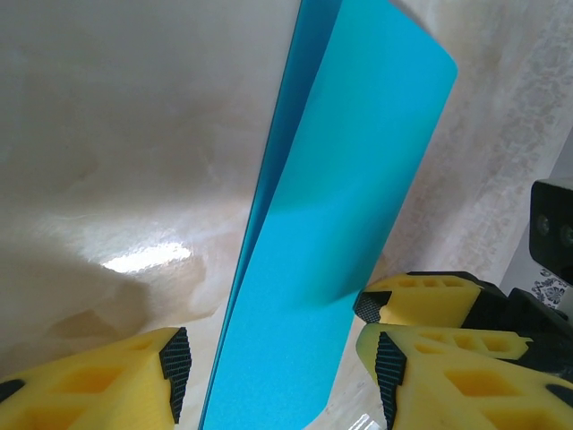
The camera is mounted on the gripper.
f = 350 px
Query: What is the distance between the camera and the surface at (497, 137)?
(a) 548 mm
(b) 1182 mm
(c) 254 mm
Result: (c)
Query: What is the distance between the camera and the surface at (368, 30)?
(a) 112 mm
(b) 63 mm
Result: (a)
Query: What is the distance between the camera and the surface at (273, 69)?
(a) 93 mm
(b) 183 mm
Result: (a)
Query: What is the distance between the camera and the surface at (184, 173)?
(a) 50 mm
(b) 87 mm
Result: (b)
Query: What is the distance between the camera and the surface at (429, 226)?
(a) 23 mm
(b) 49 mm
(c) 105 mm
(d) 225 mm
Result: (d)
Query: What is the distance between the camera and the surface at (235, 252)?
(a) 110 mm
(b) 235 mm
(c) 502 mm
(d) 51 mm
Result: (a)
